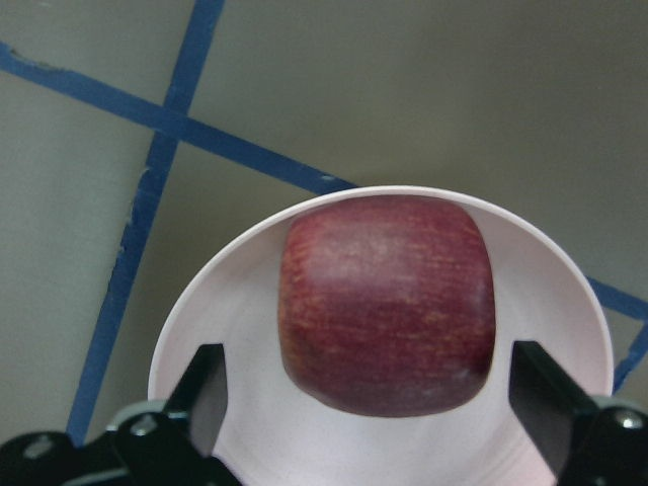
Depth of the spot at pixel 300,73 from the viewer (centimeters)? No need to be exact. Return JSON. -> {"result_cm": 18}
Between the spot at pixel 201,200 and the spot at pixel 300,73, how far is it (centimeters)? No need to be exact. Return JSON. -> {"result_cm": 6}
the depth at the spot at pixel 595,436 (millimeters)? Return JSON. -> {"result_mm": 95}
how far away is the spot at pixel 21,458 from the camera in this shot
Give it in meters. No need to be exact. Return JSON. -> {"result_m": 0.09}
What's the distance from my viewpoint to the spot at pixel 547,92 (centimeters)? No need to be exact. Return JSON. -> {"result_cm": 19}
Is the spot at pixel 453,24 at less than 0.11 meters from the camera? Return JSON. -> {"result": false}
